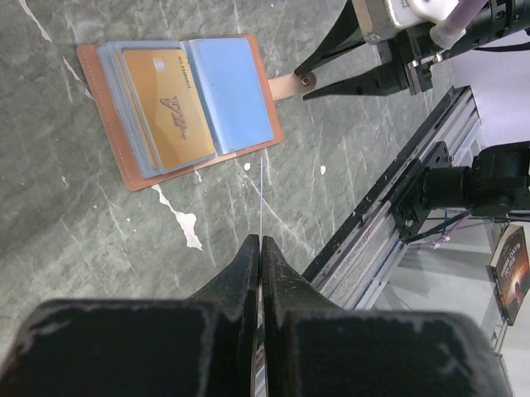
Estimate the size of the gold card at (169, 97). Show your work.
True span ~ 8.8 cm
Endpoints: (152, 49), (192, 163)
Span in the image = sqrt((192 - 152)**2 + (163 - 49)**2) = 121 px
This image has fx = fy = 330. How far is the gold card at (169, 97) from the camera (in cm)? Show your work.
Distance = focal length * true span / span in the image = 330 * 8.8 / 121 = 24.0 cm
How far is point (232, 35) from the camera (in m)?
0.298
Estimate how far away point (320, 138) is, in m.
0.376
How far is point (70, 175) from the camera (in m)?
0.219
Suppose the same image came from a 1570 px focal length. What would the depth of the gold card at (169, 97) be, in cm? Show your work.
Distance = focal length * true span / span in the image = 1570 * 8.8 / 121 = 114.2 cm
